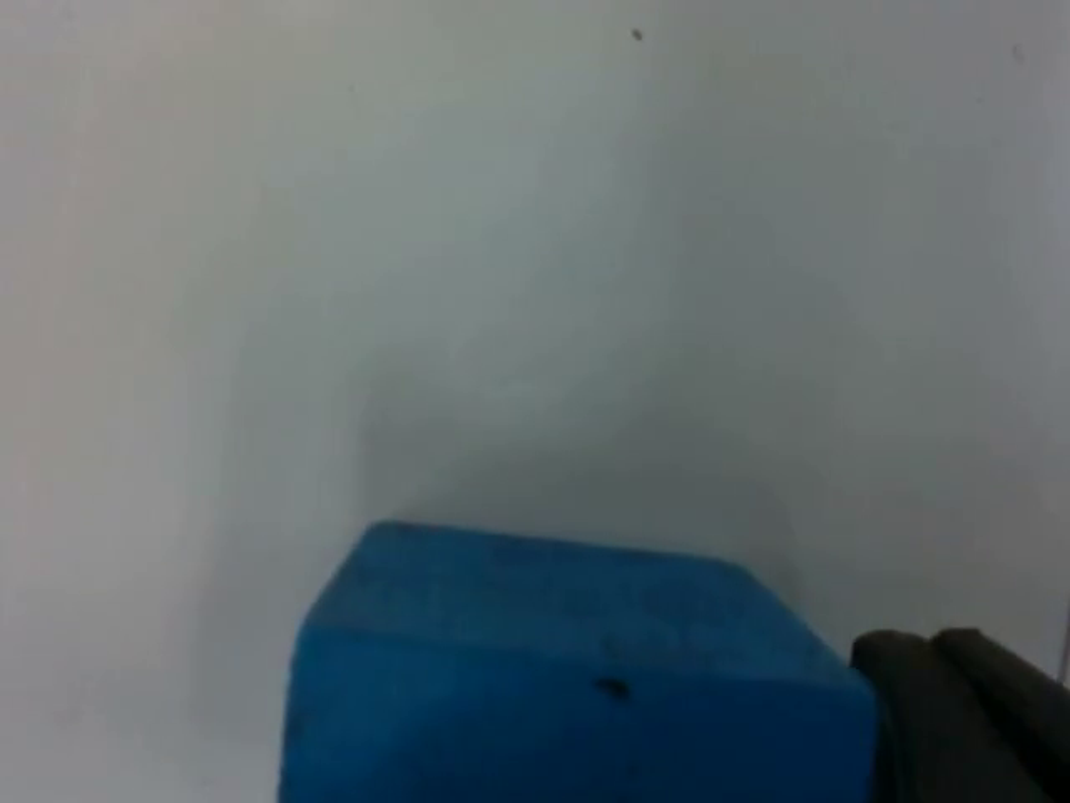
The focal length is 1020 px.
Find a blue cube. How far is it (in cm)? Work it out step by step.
Location: (477, 668)
Endpoints: (293, 663), (841, 663)
Size in the image = 841 - 293 = 548 px
Actual size: about 5.2 cm
Depth = focal length * actual size / size in the image = 1020 * 5.2 / 548 = 9.7 cm
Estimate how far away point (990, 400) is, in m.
0.138
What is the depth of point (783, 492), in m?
0.139
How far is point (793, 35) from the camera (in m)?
0.135
